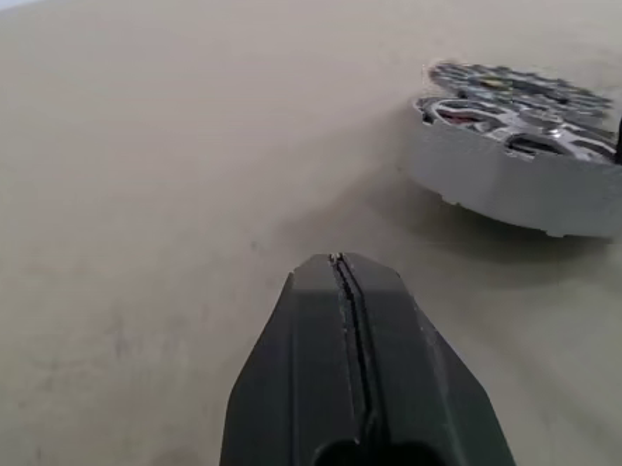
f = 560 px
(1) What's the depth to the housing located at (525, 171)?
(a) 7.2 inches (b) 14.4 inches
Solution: a
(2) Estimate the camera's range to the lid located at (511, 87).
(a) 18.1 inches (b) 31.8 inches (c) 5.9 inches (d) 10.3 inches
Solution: d
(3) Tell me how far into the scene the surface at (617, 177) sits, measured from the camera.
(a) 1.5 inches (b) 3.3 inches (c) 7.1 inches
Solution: c
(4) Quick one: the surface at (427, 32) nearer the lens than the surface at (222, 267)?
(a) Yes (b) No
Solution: b
